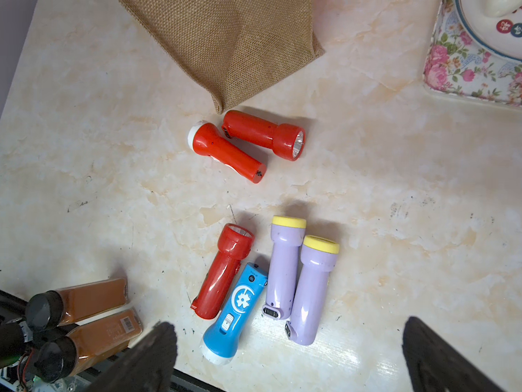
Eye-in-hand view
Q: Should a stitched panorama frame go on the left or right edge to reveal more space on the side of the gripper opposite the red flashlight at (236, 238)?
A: right
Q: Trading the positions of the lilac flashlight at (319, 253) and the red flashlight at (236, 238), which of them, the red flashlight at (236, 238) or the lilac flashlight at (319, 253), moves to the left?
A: the lilac flashlight
